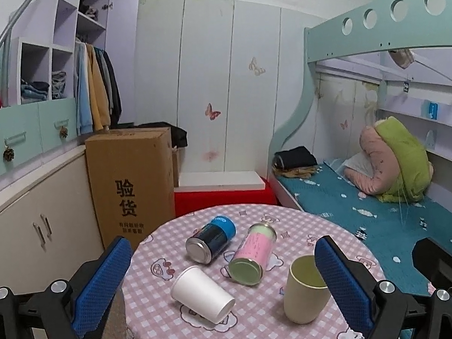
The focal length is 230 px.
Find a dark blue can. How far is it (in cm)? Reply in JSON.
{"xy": [208, 243], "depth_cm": 44.3}
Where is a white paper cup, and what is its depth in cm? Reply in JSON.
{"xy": [194, 289], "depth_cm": 32.4}
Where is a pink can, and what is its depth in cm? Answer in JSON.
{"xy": [251, 259], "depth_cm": 38.7}
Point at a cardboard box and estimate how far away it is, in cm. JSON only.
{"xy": [130, 171], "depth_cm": 113.5}
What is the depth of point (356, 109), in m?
1.902
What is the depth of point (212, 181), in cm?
173.3
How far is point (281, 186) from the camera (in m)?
1.682
